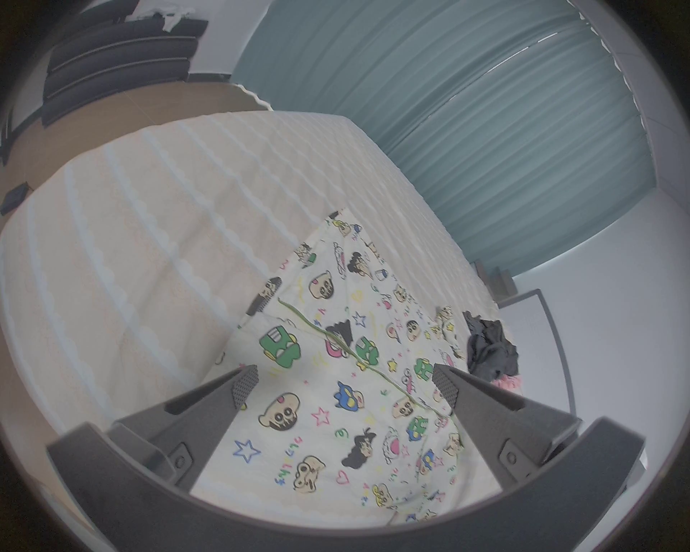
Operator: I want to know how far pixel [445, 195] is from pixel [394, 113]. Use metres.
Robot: 0.726 metres.
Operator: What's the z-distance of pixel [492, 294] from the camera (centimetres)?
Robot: 138.5 centimetres.
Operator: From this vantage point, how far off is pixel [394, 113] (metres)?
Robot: 1.022 metres.
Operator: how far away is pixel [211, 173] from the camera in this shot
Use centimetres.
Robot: 23.3 centimetres.
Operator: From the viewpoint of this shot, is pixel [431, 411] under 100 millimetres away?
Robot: No.
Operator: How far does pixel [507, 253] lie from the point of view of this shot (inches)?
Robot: 55.8 inches.
